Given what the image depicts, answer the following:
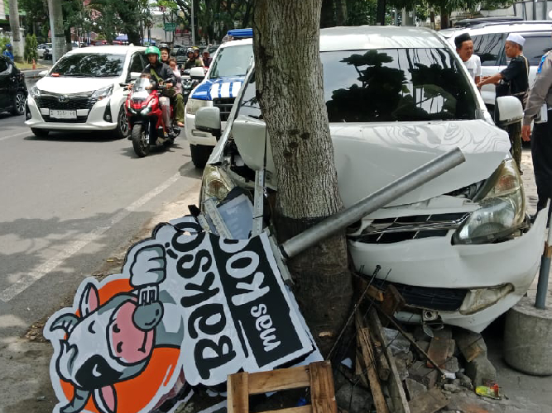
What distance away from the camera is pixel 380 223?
12.1 feet

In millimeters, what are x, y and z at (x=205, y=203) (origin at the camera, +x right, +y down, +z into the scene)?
(-432, -18, 4088)

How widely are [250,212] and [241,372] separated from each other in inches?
47.0

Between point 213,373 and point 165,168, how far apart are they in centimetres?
749

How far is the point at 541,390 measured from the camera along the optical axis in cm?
379

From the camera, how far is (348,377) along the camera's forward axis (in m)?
3.56

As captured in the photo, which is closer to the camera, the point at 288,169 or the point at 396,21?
the point at 288,169

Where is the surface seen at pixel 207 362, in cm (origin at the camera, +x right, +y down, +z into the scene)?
(-34, 77, 328)

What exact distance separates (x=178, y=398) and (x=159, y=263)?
72cm

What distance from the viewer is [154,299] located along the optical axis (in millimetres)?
3544

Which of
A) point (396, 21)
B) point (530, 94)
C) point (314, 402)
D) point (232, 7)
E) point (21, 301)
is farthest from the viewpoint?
point (232, 7)

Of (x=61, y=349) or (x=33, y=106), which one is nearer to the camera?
(x=61, y=349)

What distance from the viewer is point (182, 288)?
3540mm

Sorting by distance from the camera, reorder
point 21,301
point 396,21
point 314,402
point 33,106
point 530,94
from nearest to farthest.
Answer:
point 314,402, point 21,301, point 530,94, point 33,106, point 396,21

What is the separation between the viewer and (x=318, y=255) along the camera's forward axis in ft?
11.7

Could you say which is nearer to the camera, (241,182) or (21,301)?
(241,182)

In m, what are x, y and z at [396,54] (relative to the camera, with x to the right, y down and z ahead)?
(0.96, -1.21, 5.28)

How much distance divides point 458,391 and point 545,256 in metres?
1.10

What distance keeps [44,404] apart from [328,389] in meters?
1.67

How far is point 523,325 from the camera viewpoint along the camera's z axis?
389 centimetres

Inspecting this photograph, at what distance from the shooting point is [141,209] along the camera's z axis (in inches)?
310

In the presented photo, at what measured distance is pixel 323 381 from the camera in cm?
311

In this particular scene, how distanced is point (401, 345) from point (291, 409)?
958 millimetres
